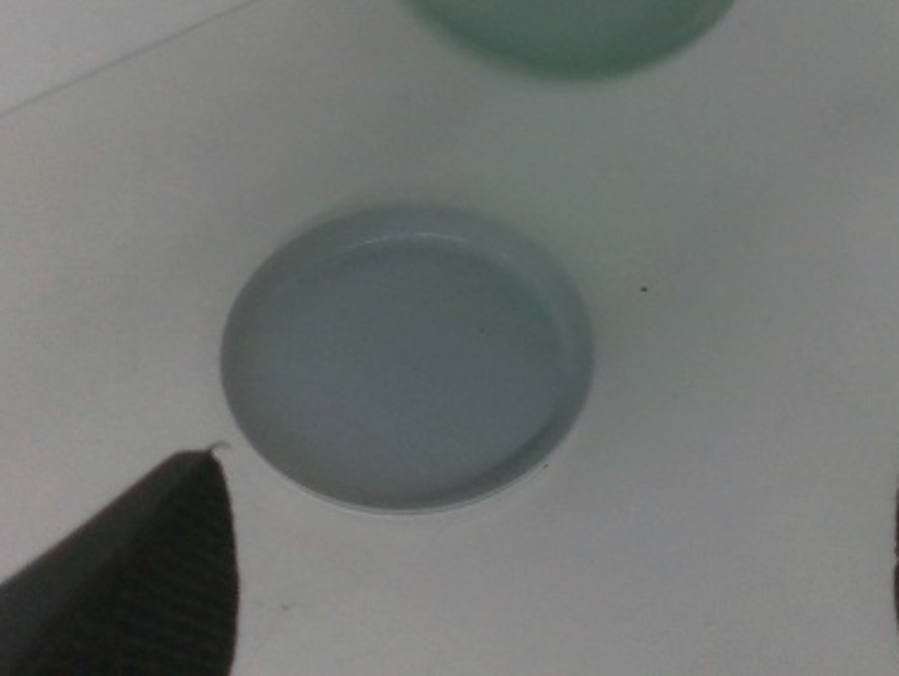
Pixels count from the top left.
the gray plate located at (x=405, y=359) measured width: 18.4 centimeters.
